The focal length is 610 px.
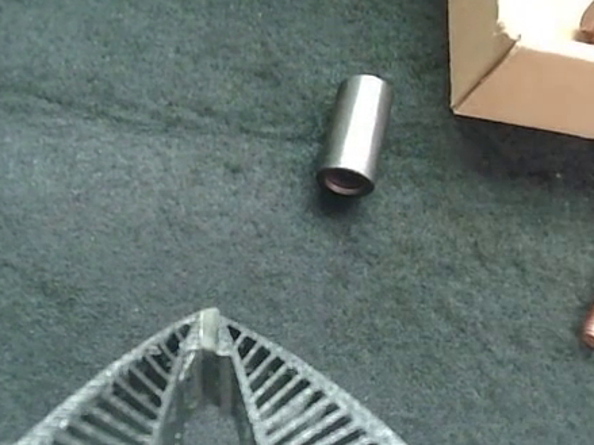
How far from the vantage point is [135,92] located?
0.632ft

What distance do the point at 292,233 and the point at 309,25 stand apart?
8.0 cm

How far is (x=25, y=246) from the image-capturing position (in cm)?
16.5

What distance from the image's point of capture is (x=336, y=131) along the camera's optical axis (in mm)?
197

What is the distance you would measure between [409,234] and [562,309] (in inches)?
2.16

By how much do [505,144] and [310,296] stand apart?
0.095 metres

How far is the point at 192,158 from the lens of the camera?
0.189 m

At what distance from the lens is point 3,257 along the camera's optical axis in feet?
0.533

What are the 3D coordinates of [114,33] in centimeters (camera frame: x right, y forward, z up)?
(-5.9, 19.9, 6.1)

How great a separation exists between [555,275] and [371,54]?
0.098 metres

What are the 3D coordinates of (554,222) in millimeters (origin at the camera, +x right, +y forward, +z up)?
(87, 213, 0)

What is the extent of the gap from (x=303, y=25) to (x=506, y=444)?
0.151m

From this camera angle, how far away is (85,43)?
0.195 metres

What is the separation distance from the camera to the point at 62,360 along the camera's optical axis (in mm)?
156

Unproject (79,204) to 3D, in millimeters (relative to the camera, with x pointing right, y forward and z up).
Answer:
(-62, 174, 5)

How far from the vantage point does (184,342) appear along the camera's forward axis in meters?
0.117

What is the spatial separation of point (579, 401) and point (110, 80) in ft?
0.573

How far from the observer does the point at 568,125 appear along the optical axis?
0.222 metres
